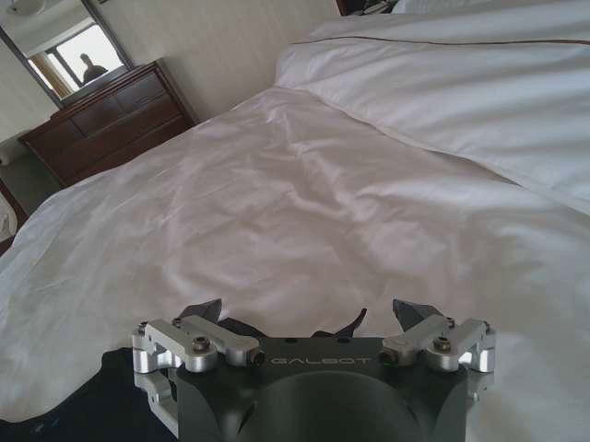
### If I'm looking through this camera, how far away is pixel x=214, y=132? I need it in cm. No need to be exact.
120 cm.

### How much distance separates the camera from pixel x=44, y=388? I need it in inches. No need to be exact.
19 in.

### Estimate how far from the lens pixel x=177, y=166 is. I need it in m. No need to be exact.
1.03 m.

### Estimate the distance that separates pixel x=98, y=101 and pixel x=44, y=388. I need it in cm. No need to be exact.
261 cm.

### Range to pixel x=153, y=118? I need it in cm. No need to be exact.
272 cm.

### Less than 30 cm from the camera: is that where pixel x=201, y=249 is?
No.

